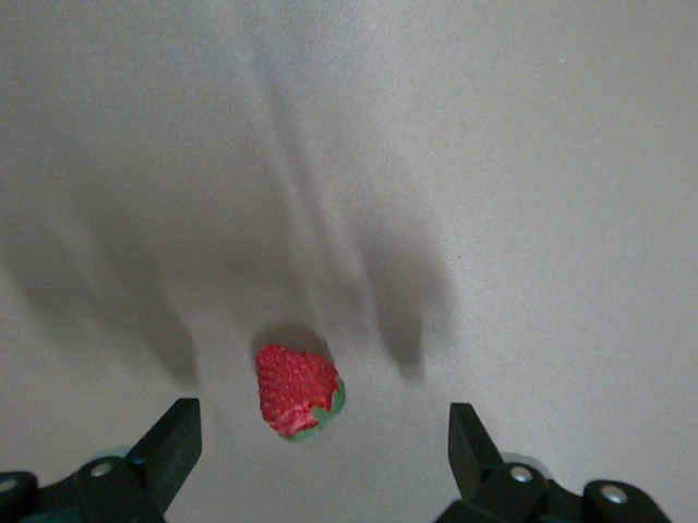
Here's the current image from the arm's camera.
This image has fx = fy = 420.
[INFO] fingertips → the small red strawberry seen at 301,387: 2.8 cm
